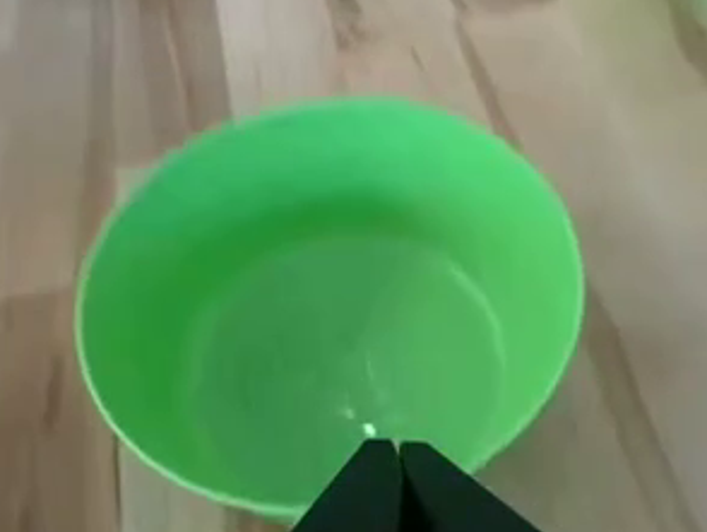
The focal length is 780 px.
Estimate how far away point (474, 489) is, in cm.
8.9
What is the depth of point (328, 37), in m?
0.293
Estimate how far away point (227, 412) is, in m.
0.210
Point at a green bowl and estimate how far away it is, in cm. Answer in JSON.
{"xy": [333, 304], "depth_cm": 22.3}
